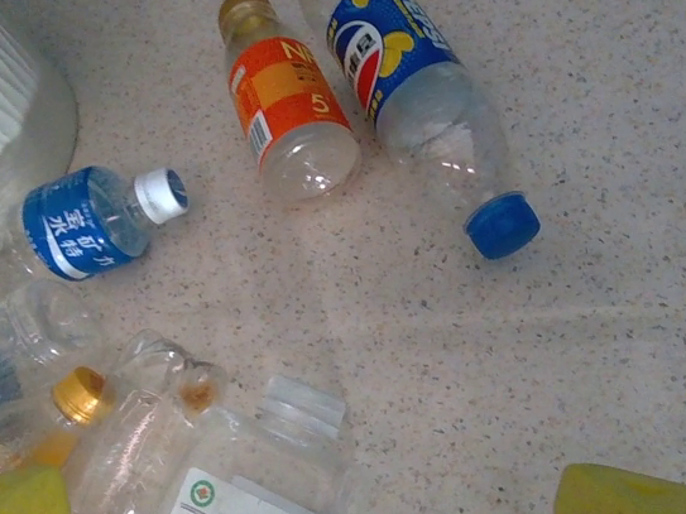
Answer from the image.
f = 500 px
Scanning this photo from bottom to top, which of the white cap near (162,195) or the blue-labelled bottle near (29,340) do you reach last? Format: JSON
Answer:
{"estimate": "the white cap"}
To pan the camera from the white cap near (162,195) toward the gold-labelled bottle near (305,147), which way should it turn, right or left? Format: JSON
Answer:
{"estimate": "right"}
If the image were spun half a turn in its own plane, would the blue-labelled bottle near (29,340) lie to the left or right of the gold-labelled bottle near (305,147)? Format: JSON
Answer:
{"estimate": "right"}
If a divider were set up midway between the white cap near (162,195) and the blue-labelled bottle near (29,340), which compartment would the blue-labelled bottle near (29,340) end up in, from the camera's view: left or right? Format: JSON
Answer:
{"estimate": "left"}
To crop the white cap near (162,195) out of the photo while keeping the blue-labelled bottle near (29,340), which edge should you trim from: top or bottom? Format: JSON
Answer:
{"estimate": "top"}
